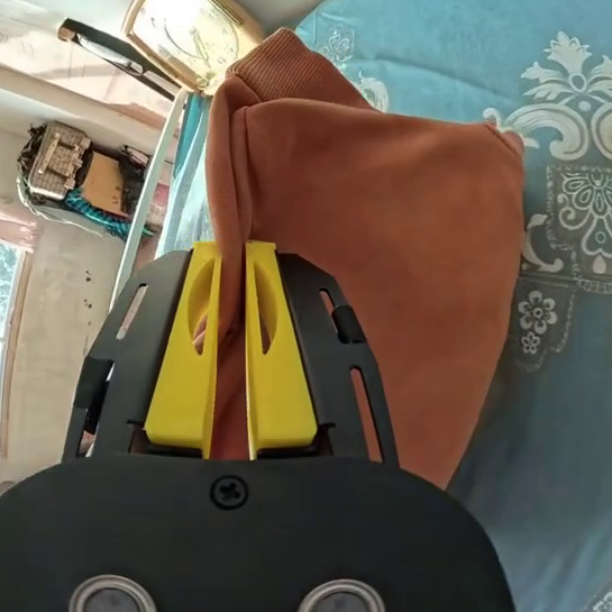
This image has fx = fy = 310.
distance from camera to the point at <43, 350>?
106.7 in
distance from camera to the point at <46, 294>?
102.8 in
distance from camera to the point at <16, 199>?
82.7 in
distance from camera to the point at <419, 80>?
16.2 in
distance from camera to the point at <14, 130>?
70.7 in
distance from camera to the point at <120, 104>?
60.7 in
